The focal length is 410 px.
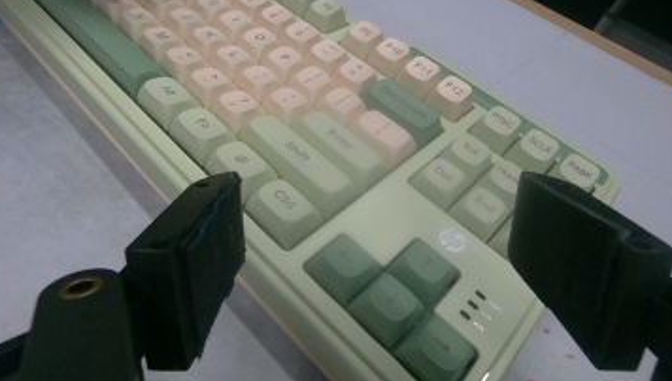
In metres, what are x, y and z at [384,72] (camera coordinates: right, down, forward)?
(0.024, -0.059, 0.203)

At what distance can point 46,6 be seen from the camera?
0.20m

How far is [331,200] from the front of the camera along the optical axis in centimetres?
14.6

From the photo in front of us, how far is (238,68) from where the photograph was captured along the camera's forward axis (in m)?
0.18

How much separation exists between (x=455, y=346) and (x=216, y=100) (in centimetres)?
12.7

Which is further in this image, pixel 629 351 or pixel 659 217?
pixel 659 217

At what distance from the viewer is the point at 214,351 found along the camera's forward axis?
0.13 m

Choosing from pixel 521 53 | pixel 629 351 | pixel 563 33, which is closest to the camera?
pixel 629 351

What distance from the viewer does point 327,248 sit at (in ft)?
0.44

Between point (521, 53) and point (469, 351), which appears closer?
point (469, 351)

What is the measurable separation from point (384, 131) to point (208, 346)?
0.341ft

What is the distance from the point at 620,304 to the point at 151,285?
7.8cm

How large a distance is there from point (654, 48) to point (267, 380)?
5.545ft

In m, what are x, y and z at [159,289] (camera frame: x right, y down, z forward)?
(-0.029, 0.016, 0.067)

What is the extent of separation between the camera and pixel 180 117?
156mm

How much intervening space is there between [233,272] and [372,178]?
0.262 feet

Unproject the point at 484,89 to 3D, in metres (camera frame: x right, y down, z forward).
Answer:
(0.077, -0.053, 0.211)

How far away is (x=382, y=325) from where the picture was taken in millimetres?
121

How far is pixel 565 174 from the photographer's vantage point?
0.17 meters

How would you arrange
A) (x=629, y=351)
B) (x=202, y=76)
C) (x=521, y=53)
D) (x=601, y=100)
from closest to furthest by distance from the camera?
(x=629, y=351) < (x=202, y=76) < (x=601, y=100) < (x=521, y=53)

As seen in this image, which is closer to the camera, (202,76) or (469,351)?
(469,351)

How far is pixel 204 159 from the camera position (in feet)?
0.50

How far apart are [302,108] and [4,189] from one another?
0.12 metres
